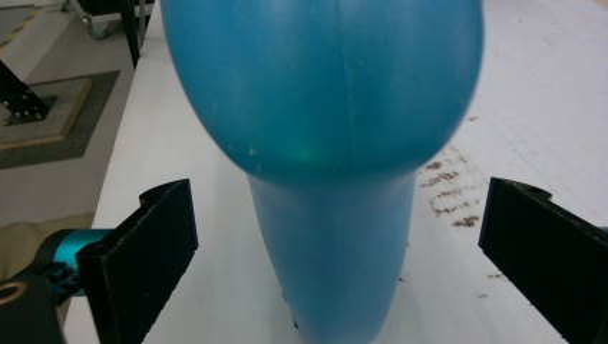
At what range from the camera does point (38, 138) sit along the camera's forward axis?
132.8 centimetres

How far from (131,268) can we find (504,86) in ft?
0.976

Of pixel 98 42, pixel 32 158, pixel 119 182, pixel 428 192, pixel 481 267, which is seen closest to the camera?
pixel 481 267

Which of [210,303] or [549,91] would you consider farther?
[549,91]

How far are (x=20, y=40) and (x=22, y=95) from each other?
1112mm

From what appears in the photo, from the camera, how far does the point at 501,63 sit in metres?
0.280

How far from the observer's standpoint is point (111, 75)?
1651mm

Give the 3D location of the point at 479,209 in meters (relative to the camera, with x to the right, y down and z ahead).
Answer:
(0.108, 0.023, 0.190)

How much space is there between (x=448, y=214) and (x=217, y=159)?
0.166 meters

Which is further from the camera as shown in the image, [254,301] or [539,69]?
[539,69]

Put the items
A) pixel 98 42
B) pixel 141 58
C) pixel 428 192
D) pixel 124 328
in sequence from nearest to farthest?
pixel 124 328
pixel 428 192
pixel 141 58
pixel 98 42

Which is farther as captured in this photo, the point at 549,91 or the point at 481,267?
the point at 549,91

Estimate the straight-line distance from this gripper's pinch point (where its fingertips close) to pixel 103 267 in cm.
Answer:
7.2

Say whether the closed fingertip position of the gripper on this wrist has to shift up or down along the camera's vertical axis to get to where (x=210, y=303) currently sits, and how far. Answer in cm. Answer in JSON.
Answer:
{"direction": "down", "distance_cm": 6.3}

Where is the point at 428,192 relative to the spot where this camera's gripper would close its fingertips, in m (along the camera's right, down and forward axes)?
(0.072, 0.005, 0.089)

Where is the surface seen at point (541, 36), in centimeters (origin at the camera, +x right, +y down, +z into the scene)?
(23.2, -13.3, 30.1)

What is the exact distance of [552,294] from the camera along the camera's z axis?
0.072 meters

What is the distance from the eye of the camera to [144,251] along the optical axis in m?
0.072

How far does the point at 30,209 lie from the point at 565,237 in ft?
4.793

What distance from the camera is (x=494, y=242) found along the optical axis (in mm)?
94

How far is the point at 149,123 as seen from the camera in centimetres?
27.4

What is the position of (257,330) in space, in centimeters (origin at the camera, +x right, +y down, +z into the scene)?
(-2.3, 8.1, 15.9)

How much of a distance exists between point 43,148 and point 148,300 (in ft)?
5.377

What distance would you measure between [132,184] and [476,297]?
23.5 cm

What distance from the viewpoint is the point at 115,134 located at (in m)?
1.333

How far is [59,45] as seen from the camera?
6.516ft

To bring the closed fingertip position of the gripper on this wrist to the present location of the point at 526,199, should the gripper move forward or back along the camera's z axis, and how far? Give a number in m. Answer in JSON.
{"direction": "back", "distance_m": 0.032}
